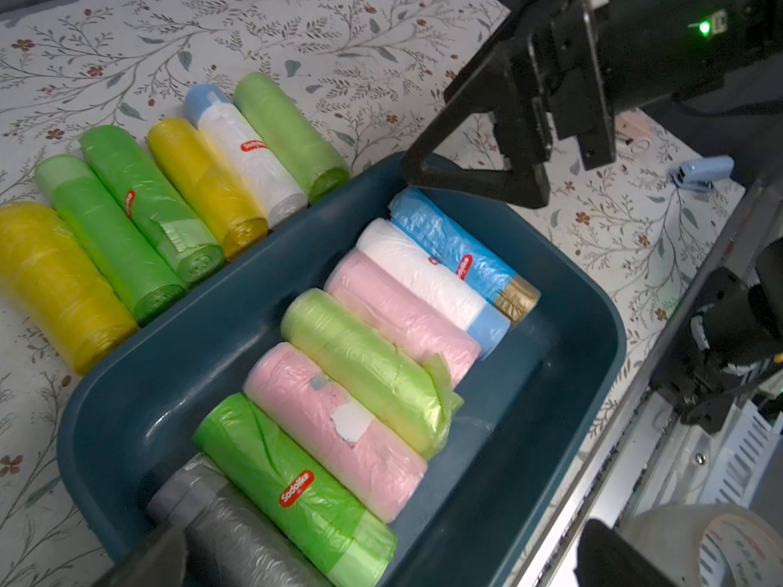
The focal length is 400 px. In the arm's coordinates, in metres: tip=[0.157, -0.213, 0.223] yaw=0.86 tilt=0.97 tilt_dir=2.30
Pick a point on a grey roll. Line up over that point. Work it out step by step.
Grey roll: at (252, 563)
Spot straight below the gripper: (327, 540)
Gap right in the image ~ -0.043 m
Gap up in the image ~ -0.010 m
Image right, in the arm's axes = (cos(yaw), sin(yaw)) = (cos(0.86), sin(0.86)) = (0.652, 0.758)
Image up, in the arm's axes = (-sin(yaw), cos(yaw)) = (-0.758, 0.652)
Move = gap right * image right + gap up * image up = -0.043 * (0.652, 0.758) + (-0.010) * (-0.758, 0.652) = (-0.020, -0.039) m
Goal = tip + move = (0.157, -0.213) + (-0.020, -0.039) = (0.137, -0.252) m
Length of the move = sqrt((-0.020)**2 + (-0.039)**2) = 0.044 m
Already lined up (within 0.02 m)? 0.044 >= 0.02, so no
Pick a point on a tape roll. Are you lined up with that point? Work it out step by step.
Tape roll: at (730, 574)
Spot straight below the gripper: (327, 540)
Gap right in the image ~ 0.327 m
Gap up in the image ~ -0.024 m
Image right, in the arm's axes = (cos(yaw), sin(yaw)) = (cos(0.86), sin(0.86)) = (0.652, 0.758)
Image up, in the arm's axes = (-sin(yaw), cos(yaw)) = (-0.758, 0.652)
Move = gap right * image right + gap up * image up = 0.327 * (0.652, 0.758) + (-0.024) * (-0.758, 0.652) = (0.231, 0.232) m
Goal = tip + move = (0.157, -0.213) + (0.231, 0.232) = (0.388, 0.019) m
Length of the move = sqrt(0.231**2 + 0.232**2) = 0.327 m
Lined up (within 0.02 m)? 0.327 >= 0.02, so no
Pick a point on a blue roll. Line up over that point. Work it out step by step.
Blue roll: at (456, 250)
Spot straight below the gripper: (327, 540)
Gap right in the image ~ 0.101 m
Gap up in the image ~ 0.211 m
Image right, in the arm's axes = (cos(yaw), sin(yaw)) = (cos(0.86), sin(0.86)) = (0.652, 0.758)
Image up, in the arm's axes = (-sin(yaw), cos(yaw)) = (-0.758, 0.652)
Move = gap right * image right + gap up * image up = 0.101 * (0.652, 0.758) + 0.211 * (-0.758, 0.652) = (-0.094, 0.214) m
Goal = tip + move = (0.157, -0.213) + (-0.094, 0.214) = (0.063, 0.001) m
Length of the move = sqrt((-0.094)**2 + 0.214**2) = 0.234 m
Already lined up (within 0.02 m)? 0.234 >= 0.02, so no
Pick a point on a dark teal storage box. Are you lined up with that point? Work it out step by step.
Dark teal storage box: at (603, 330)
Spot straight below the gripper: (327, 540)
Gap right in the image ~ 0.216 m
Gap up in the image ~ 0.142 m
Image right, in the arm's axes = (cos(yaw), sin(yaw)) = (cos(0.86), sin(0.86)) = (0.652, 0.758)
Image up, in the arm's axes = (-sin(yaw), cos(yaw)) = (-0.758, 0.652)
Move = gap right * image right + gap up * image up = 0.216 * (0.652, 0.758) + 0.142 * (-0.758, 0.652) = (0.033, 0.256) m
Goal = tip + move = (0.157, -0.213) + (0.033, 0.256) = (0.190, 0.043) m
Length of the move = sqrt(0.033**2 + 0.256**2) = 0.258 m
Lined up (within 0.02 m)? 0.258 >= 0.02, so no
